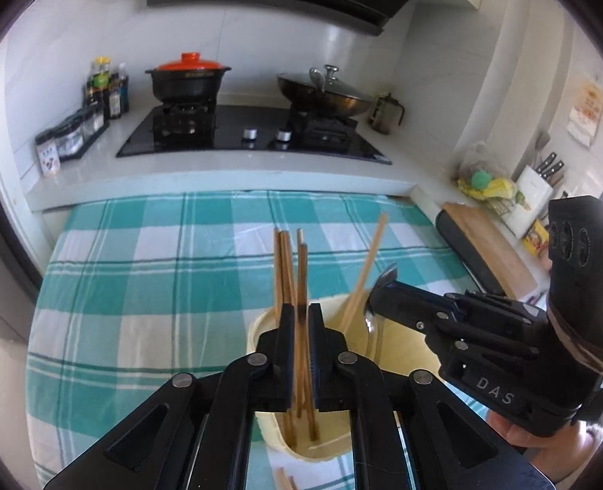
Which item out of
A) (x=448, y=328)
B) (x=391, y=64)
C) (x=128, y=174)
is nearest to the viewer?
(x=448, y=328)

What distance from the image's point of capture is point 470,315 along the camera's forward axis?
128mm

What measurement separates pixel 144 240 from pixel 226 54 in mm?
781

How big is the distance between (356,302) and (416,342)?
0.247ft

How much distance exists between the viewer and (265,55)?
724 mm

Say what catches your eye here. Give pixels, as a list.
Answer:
- cream utensil holder [261,331]
- slim wooden chopstick [302,288]

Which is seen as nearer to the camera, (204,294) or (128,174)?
(204,294)

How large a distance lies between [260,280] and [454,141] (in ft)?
2.651

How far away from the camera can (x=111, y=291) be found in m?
0.273

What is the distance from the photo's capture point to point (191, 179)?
43.4 centimetres

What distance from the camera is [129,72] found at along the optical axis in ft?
1.839

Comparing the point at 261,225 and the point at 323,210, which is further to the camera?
the point at 323,210

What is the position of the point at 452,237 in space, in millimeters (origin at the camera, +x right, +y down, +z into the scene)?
(374, -20, 520)

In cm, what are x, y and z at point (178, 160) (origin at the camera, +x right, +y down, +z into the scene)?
(-25.8, -18.0, 44.3)

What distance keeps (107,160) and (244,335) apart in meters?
0.494

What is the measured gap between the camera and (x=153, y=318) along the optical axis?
269 millimetres

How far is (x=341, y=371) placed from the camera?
0.073m

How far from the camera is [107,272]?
0.948ft
